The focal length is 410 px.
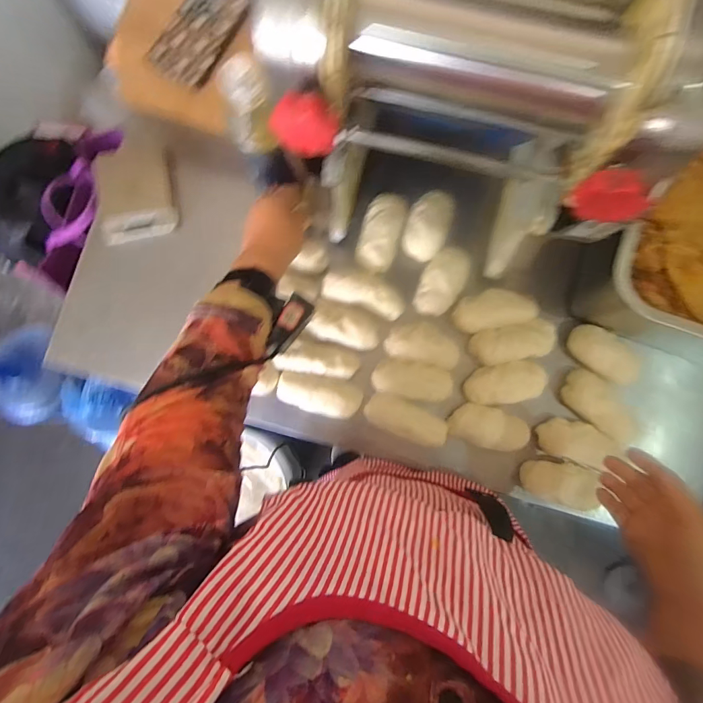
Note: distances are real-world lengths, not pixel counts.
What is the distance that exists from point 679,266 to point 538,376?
0.189 meters

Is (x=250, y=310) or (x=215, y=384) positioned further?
(x=250, y=310)

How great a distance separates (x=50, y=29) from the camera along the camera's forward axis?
98.6 cm

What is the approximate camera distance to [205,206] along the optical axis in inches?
24.50

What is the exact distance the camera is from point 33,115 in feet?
3.300

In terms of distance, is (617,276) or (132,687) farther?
(617,276)

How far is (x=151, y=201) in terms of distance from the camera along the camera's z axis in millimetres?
593

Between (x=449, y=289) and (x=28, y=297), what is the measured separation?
1544 mm

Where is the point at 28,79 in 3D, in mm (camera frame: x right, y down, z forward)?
(-770, -650, 980)

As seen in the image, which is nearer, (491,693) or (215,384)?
(491,693)

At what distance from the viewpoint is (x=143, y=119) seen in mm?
584

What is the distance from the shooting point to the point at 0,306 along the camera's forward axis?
4.605 ft

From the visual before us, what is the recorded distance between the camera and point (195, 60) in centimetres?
51.7

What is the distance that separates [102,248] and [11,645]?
0.533m

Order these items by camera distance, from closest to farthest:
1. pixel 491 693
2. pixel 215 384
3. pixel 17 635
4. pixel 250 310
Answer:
pixel 17 635 < pixel 491 693 < pixel 215 384 < pixel 250 310

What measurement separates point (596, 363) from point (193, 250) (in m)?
0.596

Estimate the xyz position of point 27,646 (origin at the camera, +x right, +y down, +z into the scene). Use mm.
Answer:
(-137, 125, 174)

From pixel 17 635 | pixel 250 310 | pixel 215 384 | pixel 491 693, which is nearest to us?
pixel 17 635

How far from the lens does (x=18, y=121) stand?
97.4 centimetres

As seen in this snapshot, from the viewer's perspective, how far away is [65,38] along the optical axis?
102.1cm

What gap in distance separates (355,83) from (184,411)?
291 mm

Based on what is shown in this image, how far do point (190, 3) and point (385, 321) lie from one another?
18.88 inches

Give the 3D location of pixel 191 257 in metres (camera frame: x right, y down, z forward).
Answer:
(-0.249, -0.146, 0.639)
